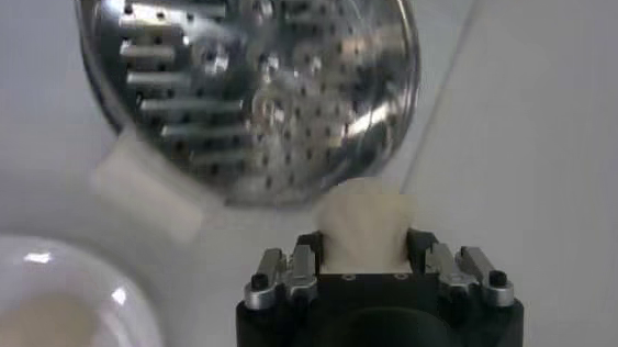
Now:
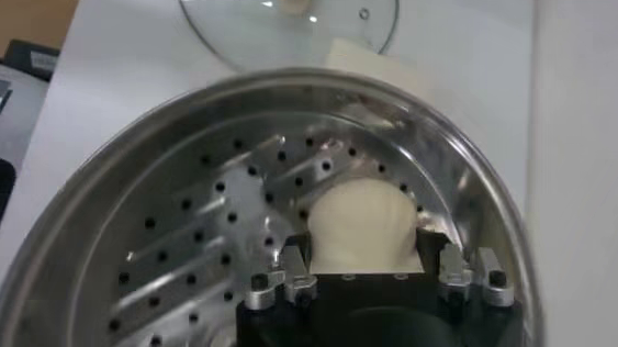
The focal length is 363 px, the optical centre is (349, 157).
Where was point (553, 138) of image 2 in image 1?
[452, 101]
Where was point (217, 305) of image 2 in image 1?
[208, 22]
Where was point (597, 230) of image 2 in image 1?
[461, 155]
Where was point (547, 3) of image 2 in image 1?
[477, 18]
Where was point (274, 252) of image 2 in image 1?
[257, 14]
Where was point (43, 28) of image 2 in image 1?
out of view
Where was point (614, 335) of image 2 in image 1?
[449, 217]
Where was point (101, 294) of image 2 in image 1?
out of view
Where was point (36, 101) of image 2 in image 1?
out of view
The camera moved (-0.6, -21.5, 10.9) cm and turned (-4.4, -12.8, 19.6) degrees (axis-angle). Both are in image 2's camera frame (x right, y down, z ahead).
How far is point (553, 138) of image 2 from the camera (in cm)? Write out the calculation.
Same point in image 1: (452, 101)
Lens distortion: small
With the camera's turn undone = (452, 101) rotated by (4.4, 12.8, -19.6) degrees = (515, 16)
Disparity in y = 16 - 138 = -122 px
Pixels from centre = 16 - 157 = -141 px
Depth = (focal length · move down - pixels from centre · move ahead) / disparity = (363 · (-21.5) - (-141) · 10.9) / (-122) = (-7804.5 - (-1536.9)) / (-122) = -6267.6 / (-122) = 51.4 cm
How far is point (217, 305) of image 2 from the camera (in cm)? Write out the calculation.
Same point in image 1: (208, 22)
Lens distortion: small
With the camera's turn undone = (208, 22) rotated by (4.4, 12.8, -19.6) degrees = (252, 41)
Disparity in y = 41 - 305 = -264 px
Pixels from centre = 41 - 157 = -116 px
Depth = (focal length · move down - pixels from centre · move ahead) / disparity = (363 · (-21.5) - (-116) · 10.9) / (-264) = (-7804.5 - (-1264.4)) / (-264) = -6540.1 / (-264) = 24.8 cm
